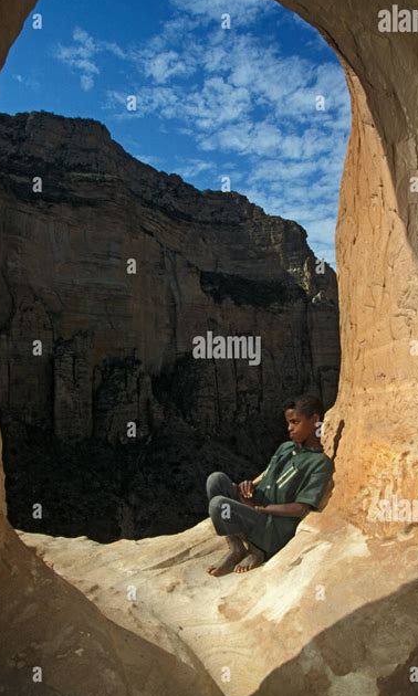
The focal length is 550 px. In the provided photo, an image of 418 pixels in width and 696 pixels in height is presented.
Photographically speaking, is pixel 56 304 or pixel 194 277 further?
pixel 194 277

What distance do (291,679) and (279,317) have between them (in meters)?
31.1

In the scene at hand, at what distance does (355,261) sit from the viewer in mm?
3969

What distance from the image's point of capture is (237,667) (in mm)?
2786

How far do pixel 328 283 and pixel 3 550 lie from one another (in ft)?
116

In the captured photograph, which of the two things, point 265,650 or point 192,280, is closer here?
point 265,650

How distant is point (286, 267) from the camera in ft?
121

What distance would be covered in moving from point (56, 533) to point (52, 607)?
18.9 m

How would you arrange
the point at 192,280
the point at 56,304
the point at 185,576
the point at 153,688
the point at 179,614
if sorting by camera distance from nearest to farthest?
the point at 153,688 → the point at 179,614 → the point at 185,576 → the point at 56,304 → the point at 192,280

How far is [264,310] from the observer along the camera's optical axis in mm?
33047

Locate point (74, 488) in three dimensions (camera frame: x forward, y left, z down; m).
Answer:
(22.17, 5.44, 5.72)

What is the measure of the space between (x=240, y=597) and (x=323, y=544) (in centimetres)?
67

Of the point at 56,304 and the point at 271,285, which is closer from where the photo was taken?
the point at 56,304

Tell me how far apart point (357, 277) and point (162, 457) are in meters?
22.5

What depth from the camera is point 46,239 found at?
25911 mm

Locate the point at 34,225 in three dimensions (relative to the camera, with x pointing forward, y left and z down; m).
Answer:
(25.48, 7.87, -5.51)

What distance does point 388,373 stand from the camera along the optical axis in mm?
3347

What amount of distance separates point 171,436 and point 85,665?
24.6 metres

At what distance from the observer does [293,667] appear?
2579mm

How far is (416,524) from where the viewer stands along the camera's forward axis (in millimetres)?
2833

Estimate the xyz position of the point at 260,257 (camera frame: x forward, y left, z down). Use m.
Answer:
(37.07, -3.46, -6.02)

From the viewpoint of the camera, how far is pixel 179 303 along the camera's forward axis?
98.6ft

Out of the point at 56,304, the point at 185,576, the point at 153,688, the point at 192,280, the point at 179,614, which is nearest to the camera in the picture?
the point at 153,688
